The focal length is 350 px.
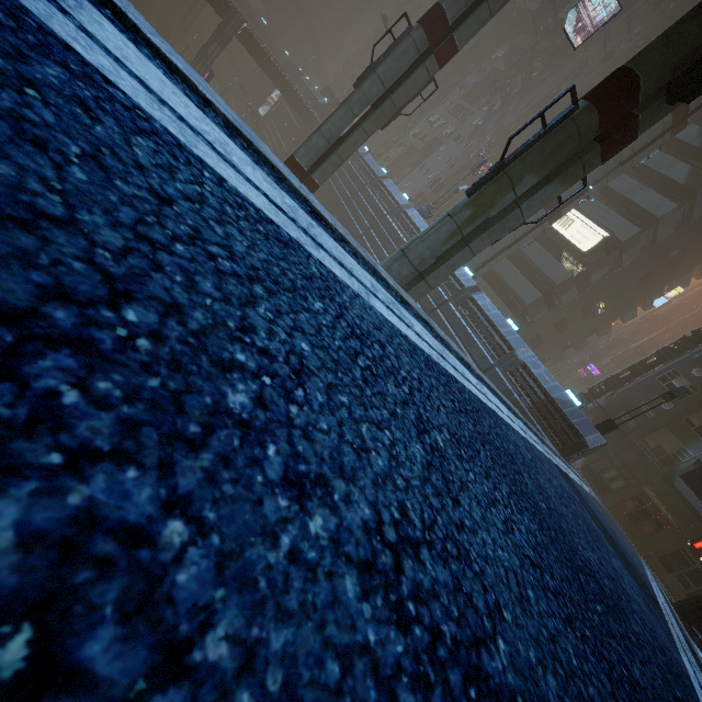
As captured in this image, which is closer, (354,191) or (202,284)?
(202,284)

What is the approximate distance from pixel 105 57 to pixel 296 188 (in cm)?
124

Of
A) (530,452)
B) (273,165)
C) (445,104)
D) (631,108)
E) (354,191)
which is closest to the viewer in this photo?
(273,165)

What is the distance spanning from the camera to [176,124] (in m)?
1.21

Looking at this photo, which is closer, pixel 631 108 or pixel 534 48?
pixel 631 108

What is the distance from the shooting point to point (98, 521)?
351mm

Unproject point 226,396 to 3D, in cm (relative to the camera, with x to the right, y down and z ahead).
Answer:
(-22, 8, 61)

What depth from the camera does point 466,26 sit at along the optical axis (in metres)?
16.1

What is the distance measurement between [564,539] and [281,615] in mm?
2834

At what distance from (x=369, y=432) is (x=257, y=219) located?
88cm

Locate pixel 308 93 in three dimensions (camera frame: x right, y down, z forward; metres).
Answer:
(-6.44, -39.23, 53.53)

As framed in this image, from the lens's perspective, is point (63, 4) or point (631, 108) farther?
point (631, 108)

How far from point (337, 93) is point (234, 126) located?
312 feet

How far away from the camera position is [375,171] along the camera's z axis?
119ft

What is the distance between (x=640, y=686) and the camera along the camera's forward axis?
1.73 m

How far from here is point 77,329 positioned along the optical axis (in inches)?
18.0

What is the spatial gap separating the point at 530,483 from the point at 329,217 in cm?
260

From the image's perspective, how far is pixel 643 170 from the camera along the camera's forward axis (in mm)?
32344

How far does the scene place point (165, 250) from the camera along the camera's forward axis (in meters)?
0.72

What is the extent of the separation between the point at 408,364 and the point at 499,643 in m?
1.20

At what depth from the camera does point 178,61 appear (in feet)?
5.51

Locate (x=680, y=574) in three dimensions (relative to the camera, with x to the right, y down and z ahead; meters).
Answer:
(21.10, 14.29, 22.47)

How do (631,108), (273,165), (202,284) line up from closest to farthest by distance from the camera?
(202,284) → (273,165) → (631,108)
